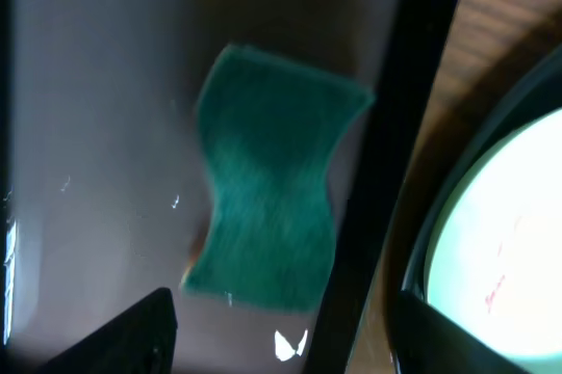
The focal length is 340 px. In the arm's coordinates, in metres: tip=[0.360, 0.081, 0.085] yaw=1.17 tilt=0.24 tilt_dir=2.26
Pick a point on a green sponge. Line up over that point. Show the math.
Green sponge: pixel (279, 108)
Where the gripper would land: (265, 226)
Offset right in the picture ≈ 0.006 m
Offset up in the picture ≈ 0.053 m
Picture right, in the arm's axes = (cos(yaw), sin(yaw)) = (cos(1.17), sin(1.17)) = (0.390, 0.921)
Picture up, in the arm's axes = (-sin(yaw), cos(yaw)) = (-0.921, 0.390)
Move = offset right × picture right + offset up × picture up = 0.006 × (0.390, 0.921) + 0.053 × (-0.921, 0.390) = (-0.046, 0.026) m
New position = tip + move = (0.360, 0.081) + (-0.046, 0.026) = (0.314, 0.107) m
Distance to move = √((-0.046)² + 0.026²) = 0.053 m
Lined up already (within 0.02 m)? 0.053 ≥ 0.02, so no
